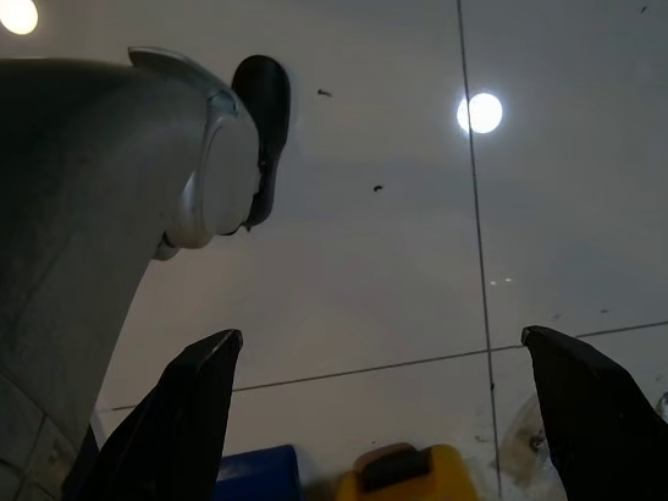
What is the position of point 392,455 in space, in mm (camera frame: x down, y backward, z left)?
(275, -660, -79)

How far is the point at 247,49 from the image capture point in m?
0.543

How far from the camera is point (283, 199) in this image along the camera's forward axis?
1.937ft

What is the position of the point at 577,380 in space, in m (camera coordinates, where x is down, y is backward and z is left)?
(0.023, -0.088, -0.044)

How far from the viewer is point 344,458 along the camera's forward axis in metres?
0.666

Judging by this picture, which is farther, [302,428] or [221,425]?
[302,428]

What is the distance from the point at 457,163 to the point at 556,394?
50.2 cm

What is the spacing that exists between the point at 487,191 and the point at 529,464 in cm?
37.8

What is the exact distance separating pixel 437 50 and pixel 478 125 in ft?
0.306

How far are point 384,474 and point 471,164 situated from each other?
0.407 m

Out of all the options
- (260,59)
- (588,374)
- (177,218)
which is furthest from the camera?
(260,59)

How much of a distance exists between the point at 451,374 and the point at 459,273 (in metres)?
0.137

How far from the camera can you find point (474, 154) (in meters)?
0.570

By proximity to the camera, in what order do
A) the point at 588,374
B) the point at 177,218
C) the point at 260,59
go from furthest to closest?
the point at 260,59
the point at 177,218
the point at 588,374

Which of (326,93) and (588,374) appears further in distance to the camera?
(326,93)

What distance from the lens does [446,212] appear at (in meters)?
0.591

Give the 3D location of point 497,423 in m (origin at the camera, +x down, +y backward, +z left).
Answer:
(0.232, -0.658, -0.220)

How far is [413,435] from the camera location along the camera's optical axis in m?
0.656

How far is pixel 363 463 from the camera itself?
66.7 cm

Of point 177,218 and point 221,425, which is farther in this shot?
point 177,218

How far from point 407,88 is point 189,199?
40.1cm

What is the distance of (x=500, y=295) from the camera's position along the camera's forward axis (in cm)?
61.1

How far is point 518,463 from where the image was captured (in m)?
0.661
